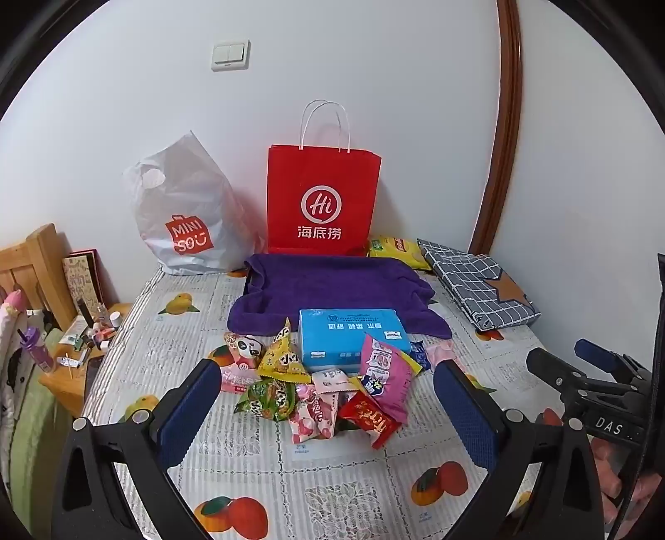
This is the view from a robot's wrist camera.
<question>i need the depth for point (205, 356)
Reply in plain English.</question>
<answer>I'd estimate 355 millimeters.</answer>
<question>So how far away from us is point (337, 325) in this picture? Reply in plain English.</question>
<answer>About 359 millimeters.</answer>
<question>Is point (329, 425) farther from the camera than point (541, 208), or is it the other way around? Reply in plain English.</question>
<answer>Point (541, 208) is more distant.</answer>
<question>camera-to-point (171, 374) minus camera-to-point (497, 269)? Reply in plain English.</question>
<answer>Estimated -330 millimeters.</answer>
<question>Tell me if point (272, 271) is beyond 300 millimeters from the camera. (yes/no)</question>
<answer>yes</answer>
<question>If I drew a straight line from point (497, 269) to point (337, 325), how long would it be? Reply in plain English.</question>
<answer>It comes to 580 millimeters.</answer>
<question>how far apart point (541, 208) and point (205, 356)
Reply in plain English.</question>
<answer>~867 millimeters</answer>
